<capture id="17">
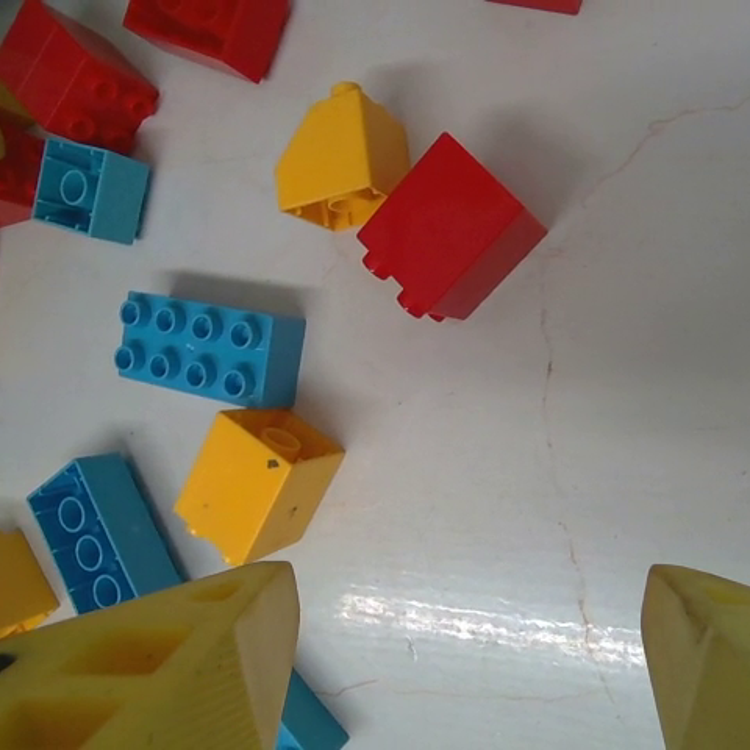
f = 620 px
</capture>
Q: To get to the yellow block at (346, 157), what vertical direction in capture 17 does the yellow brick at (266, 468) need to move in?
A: up
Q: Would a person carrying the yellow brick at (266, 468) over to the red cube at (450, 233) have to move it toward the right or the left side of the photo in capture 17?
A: right
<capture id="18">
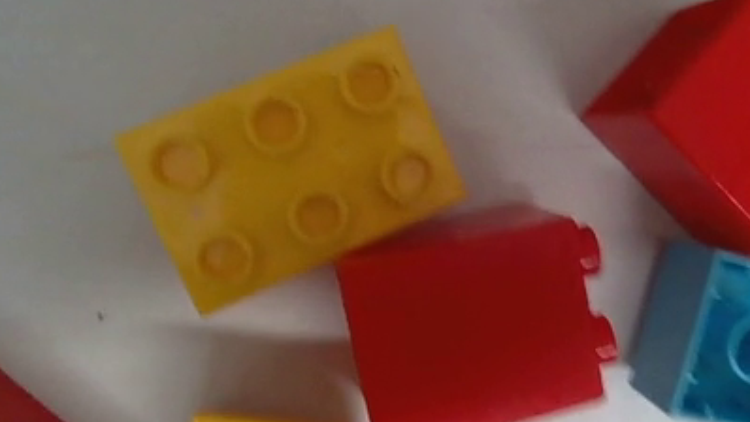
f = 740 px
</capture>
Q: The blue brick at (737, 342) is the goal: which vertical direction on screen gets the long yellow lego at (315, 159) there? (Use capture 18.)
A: down
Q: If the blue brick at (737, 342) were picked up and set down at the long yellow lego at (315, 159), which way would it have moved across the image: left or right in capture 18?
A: left
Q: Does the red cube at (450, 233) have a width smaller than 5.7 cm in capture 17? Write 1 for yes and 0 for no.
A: 1
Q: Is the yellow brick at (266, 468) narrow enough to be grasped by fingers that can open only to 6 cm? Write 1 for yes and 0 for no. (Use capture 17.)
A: 1
